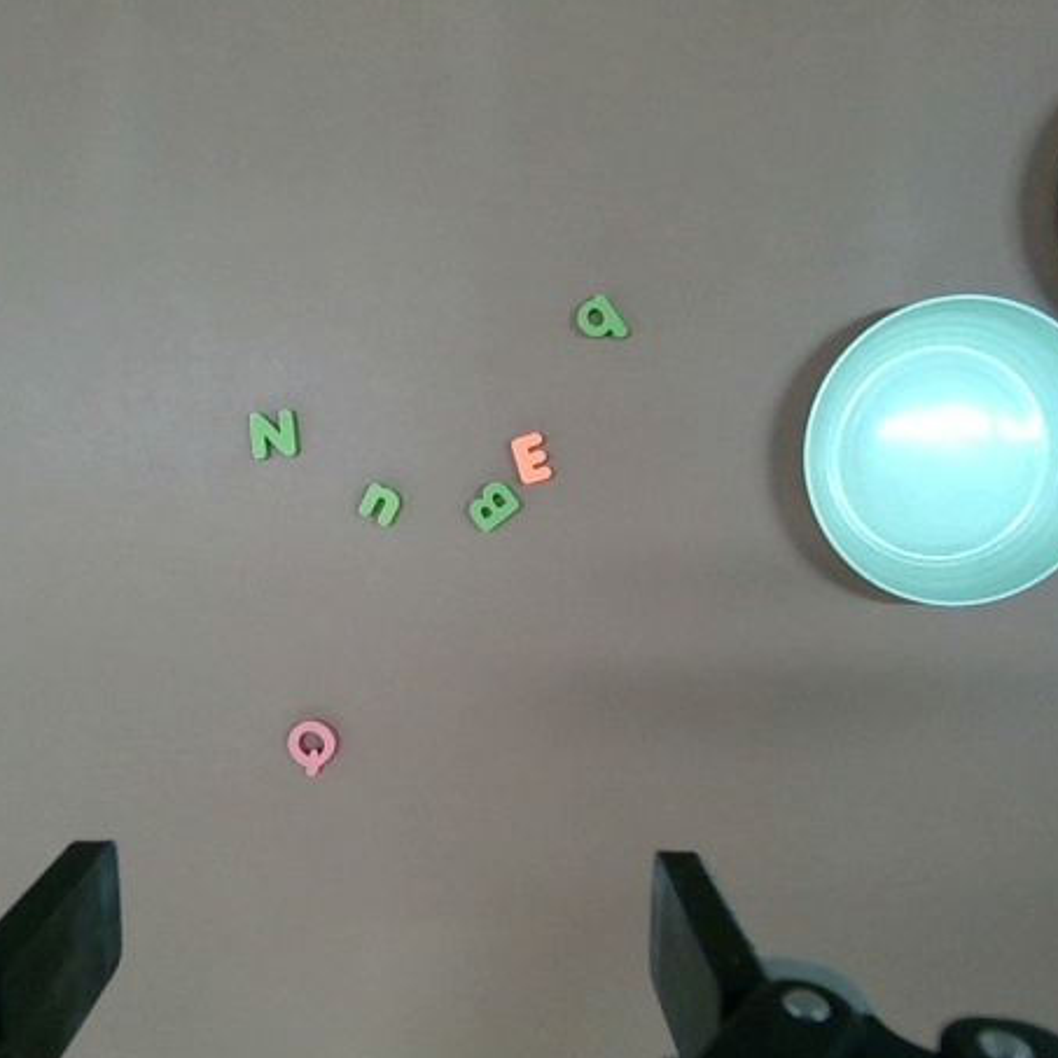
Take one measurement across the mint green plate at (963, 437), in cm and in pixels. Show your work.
True size ≈ 19.8 cm
Opposite edges: (961, 295), (961, 603)
Size in the image = 603 − 295 = 308 px
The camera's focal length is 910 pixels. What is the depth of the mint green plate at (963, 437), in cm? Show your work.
Distance = focal length × true size / size in the image = 910 × 19.8 / 308 = 58.5 cm
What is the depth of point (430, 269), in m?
0.605
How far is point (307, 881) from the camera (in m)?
0.645
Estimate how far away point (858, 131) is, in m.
0.587
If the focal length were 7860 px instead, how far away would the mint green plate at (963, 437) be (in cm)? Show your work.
Distance = focal length × true size / size in the image = 7860 × 19.8 / 308 = 505.3 cm
